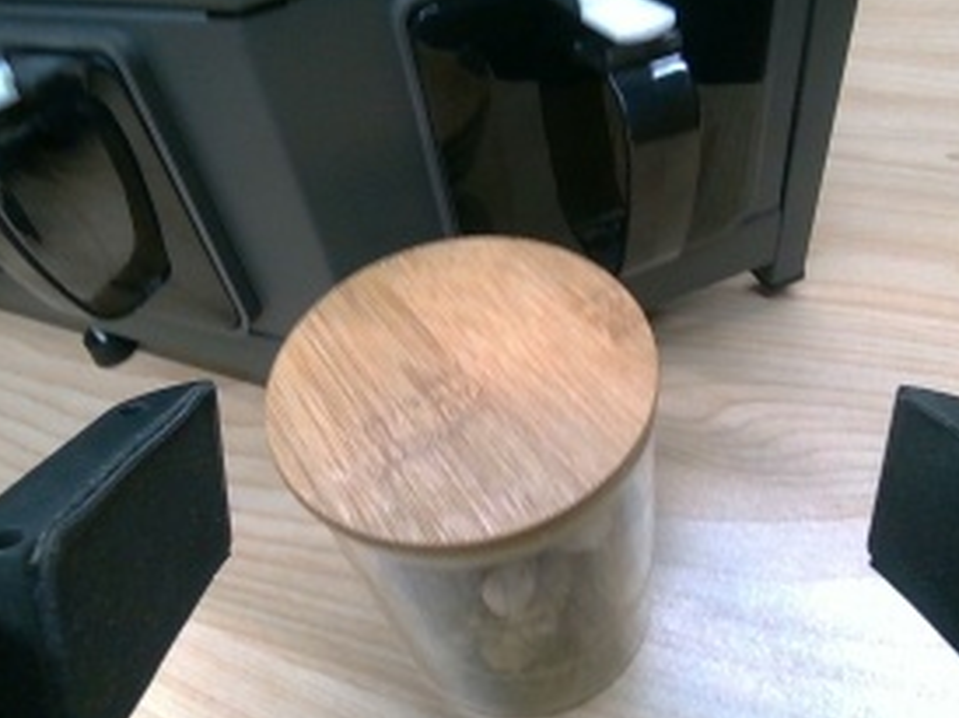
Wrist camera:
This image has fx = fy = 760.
the round bamboo lid breadth = 6.6 centimetres
range to the round bamboo lid = 12.7 centimetres
